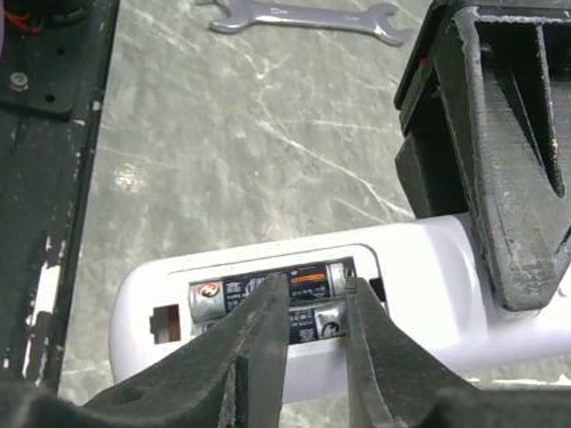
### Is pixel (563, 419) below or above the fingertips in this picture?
below

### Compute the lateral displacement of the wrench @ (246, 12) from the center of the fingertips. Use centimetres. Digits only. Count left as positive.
+7.1

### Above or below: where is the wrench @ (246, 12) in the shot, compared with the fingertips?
above

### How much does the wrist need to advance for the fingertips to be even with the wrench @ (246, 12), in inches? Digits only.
14.8

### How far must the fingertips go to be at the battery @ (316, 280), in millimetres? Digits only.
3

